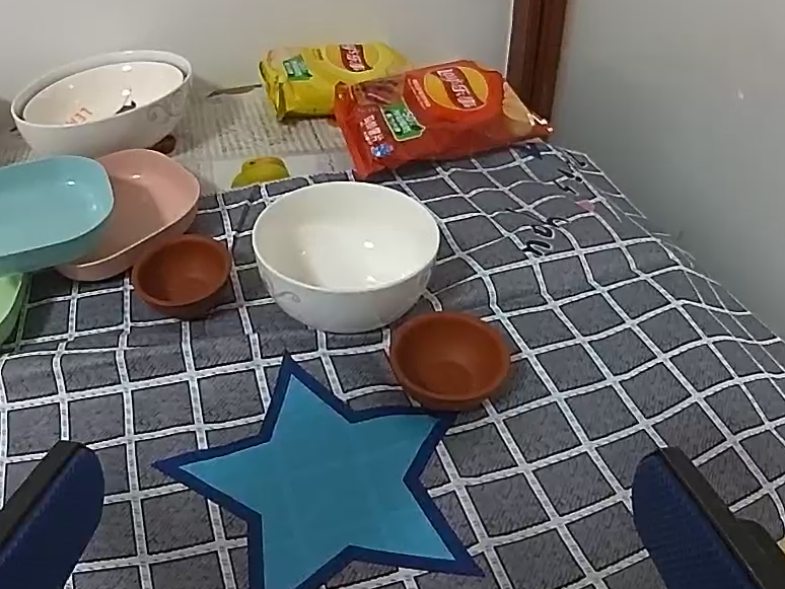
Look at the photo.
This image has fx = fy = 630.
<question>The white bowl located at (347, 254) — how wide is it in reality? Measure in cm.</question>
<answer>11.8</answer>
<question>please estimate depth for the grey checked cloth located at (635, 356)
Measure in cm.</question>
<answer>39.5</answer>
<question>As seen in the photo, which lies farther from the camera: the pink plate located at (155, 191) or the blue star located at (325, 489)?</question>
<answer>pink plate</answer>
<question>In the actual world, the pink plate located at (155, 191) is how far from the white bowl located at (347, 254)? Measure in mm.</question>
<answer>198</answer>
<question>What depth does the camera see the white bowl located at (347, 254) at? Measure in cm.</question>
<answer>44.7</answer>
